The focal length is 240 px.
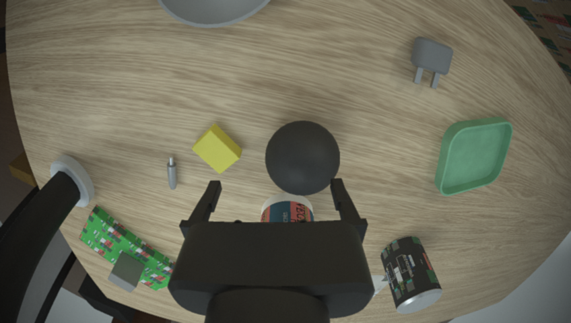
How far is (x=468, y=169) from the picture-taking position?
0.263 meters

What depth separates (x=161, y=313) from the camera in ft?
1.811

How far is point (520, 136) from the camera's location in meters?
0.235

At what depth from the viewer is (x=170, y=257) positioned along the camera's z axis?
1.193ft

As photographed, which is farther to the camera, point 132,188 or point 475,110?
point 132,188

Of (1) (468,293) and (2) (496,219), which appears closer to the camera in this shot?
(2) (496,219)

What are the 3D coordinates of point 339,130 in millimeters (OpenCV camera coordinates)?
(55, -32, 237)

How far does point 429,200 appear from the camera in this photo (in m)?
0.294

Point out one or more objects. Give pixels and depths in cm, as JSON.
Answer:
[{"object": "can", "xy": [410, 274], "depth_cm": 27.4}, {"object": "ball", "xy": [302, 157], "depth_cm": 18.0}, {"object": "book", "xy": [122, 239], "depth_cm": 31.8}, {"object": "tray", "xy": [472, 154], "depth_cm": 24.9}, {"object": "plug", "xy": [172, 173], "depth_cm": 25.1}, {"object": "block", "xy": [217, 149], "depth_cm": 22.7}]

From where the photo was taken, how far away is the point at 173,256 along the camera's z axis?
14.24 inches

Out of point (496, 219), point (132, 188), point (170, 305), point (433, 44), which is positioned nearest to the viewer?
point (433, 44)

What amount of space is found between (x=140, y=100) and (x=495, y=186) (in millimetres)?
527

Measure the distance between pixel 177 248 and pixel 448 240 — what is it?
1.593 feet

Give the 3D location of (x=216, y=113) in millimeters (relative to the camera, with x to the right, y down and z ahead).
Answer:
(-69, -48, 226)

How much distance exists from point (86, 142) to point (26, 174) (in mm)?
1498

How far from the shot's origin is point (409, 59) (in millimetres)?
194

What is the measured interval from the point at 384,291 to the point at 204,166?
0.463m

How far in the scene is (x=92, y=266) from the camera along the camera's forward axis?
42.4 cm
